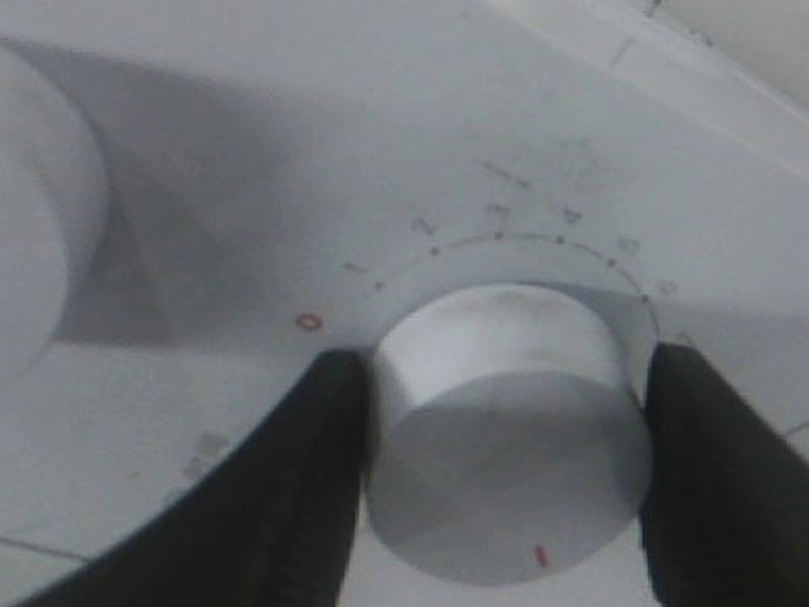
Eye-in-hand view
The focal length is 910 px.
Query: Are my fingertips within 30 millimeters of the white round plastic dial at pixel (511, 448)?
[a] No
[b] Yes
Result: b
